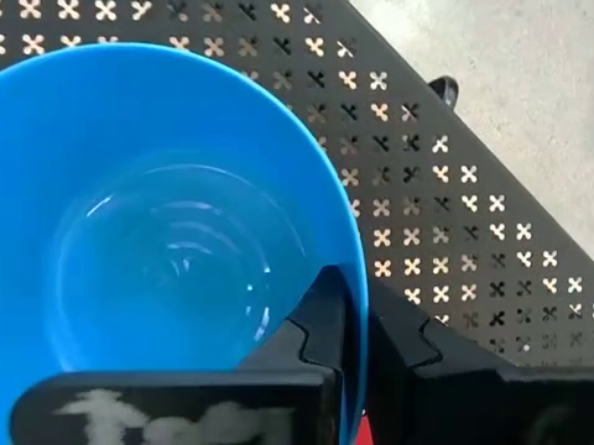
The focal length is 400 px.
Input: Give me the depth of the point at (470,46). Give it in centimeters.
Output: 112.4
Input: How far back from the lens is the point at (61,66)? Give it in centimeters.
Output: 8.9
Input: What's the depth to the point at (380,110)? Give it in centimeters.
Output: 14.0
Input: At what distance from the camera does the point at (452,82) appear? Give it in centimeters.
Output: 24.8
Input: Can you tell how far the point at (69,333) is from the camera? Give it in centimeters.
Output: 13.1
